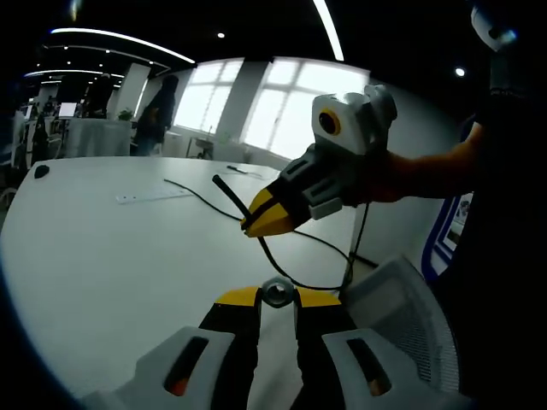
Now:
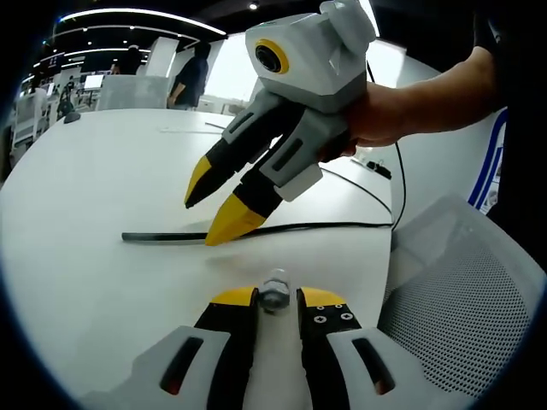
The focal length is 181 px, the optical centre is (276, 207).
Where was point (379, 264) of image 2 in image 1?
hidden
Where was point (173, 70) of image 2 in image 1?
[143, 99]
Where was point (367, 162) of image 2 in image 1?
hidden
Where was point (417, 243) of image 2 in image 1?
[363, 308]
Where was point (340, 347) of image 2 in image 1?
on the gripper
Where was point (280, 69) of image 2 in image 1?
moved
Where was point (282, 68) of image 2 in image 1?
moved
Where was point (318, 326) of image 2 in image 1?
on the gripper
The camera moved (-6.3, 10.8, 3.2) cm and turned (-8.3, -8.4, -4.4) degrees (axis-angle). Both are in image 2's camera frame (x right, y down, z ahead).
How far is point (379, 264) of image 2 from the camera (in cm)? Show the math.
Match in image 1: hidden, so can't triangulate
Depth by eye ≈ 22.1 cm
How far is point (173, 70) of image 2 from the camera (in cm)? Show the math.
Match in image 1: (143, 99)
Lens distortion: too large to triangulate
Depth by eye ≈ 398.0 cm
